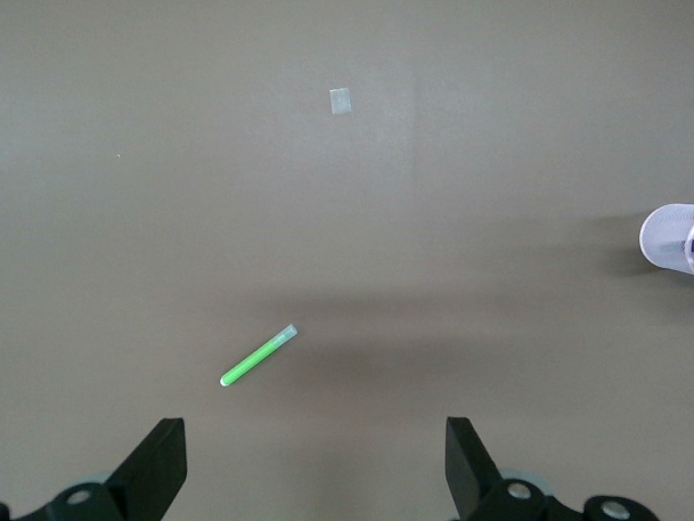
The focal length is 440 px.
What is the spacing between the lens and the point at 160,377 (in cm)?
63.4

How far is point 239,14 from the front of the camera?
543 mm

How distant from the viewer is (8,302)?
0.630 m

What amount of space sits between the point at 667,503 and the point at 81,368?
0.853 metres

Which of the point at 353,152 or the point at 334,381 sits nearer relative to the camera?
the point at 353,152

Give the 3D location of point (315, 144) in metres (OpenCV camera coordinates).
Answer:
(-0.041, -0.149, 0.564)

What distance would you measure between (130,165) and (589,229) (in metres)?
0.604

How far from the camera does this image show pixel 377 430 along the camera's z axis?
0.625m

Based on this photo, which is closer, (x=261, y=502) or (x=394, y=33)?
(x=394, y=33)

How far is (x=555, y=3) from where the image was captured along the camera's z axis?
0.518 m

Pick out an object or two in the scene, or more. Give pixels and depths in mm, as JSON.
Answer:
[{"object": "green pen", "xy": [258, 357], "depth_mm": 609}]

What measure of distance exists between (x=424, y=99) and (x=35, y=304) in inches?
24.01

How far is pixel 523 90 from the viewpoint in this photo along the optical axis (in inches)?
21.13

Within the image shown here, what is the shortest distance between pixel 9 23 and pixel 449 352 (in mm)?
718

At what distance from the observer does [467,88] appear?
54.1 cm

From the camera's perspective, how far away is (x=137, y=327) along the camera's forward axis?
24.55 inches

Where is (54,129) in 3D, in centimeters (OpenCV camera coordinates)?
(-39.2, -17.6, 58.4)

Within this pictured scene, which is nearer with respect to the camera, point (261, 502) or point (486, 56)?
point (486, 56)
